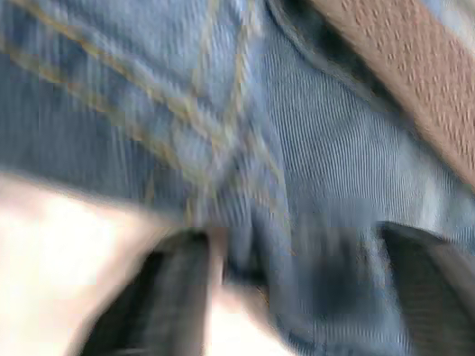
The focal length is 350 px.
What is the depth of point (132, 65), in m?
0.08
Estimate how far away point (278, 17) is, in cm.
10.1
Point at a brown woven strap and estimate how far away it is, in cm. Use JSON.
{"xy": [474, 124], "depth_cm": 12.6}
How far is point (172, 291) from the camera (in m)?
0.07
